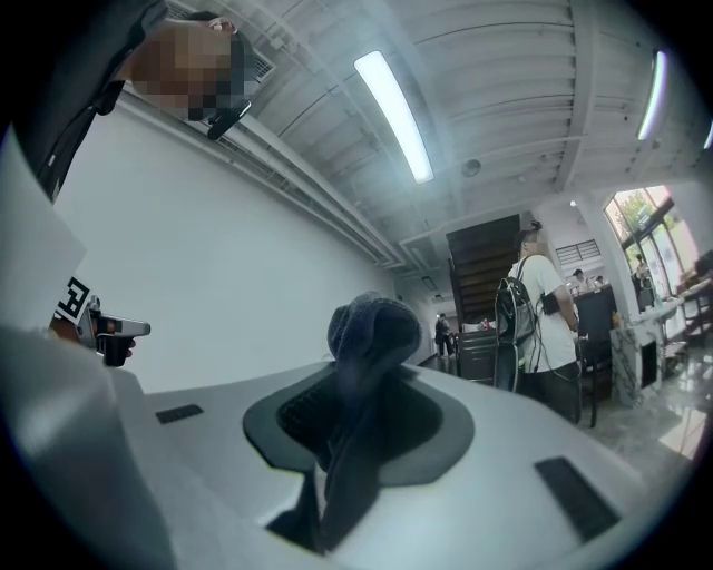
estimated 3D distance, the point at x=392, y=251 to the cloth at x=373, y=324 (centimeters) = 267
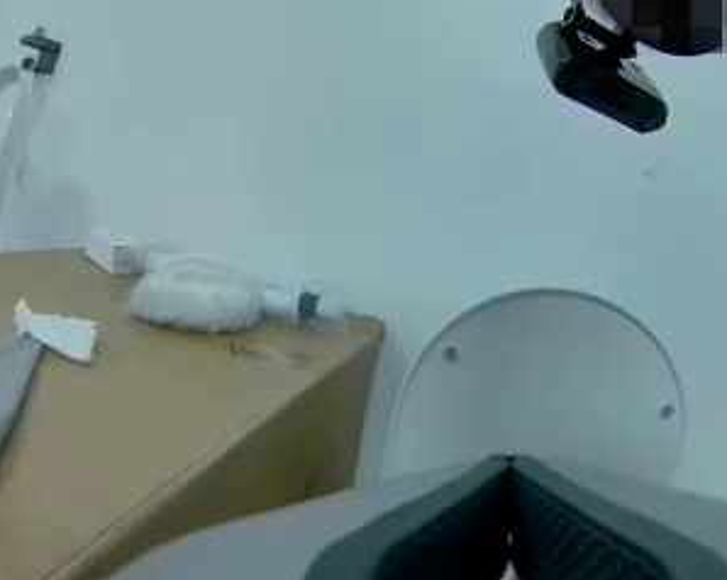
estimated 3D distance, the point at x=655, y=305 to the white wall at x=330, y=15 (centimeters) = 80
